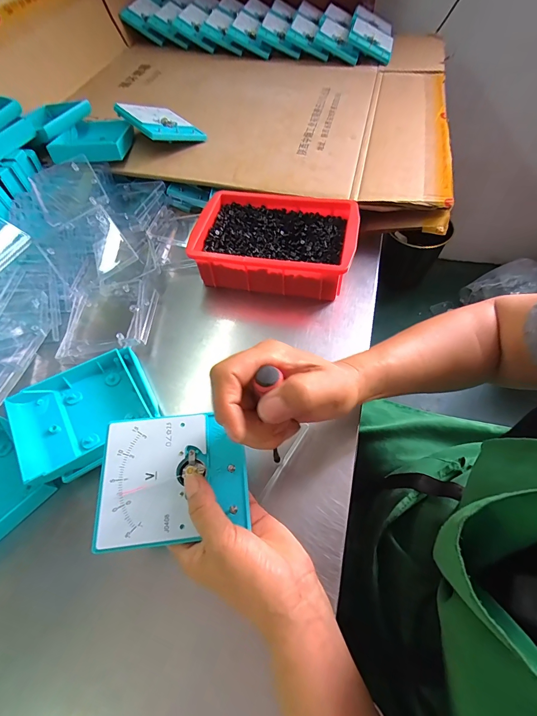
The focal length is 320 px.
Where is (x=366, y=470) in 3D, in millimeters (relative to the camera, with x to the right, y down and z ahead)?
(162, 185, 534)

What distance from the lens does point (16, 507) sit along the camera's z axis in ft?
1.004

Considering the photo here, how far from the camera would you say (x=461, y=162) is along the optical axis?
1.075 metres

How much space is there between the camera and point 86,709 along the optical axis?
31.5cm

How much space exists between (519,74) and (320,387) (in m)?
1.099

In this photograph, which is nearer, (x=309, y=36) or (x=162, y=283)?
(x=162, y=283)

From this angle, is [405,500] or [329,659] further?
[405,500]

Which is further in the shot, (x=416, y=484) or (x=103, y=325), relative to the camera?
(x=103, y=325)

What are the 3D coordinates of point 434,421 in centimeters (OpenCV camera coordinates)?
(26.4, 10.1, 51.5)

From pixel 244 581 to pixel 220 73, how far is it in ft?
2.791

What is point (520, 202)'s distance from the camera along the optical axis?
49.10 inches

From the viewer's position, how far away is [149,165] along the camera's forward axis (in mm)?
488

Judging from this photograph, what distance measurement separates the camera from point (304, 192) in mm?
458

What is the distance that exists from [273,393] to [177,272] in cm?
35.4

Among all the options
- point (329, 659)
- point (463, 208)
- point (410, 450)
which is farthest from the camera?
point (463, 208)

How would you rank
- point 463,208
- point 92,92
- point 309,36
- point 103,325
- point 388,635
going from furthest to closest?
point 463,208 → point 309,36 → point 92,92 → point 103,325 → point 388,635

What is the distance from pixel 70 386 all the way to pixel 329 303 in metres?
0.317

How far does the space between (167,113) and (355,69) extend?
408mm

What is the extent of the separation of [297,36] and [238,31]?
124mm

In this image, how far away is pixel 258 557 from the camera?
21.6cm

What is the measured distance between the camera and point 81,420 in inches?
13.11

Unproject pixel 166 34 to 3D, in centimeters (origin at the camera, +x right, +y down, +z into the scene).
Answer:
(-21.9, -69.5, 69.8)

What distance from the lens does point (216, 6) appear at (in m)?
0.735
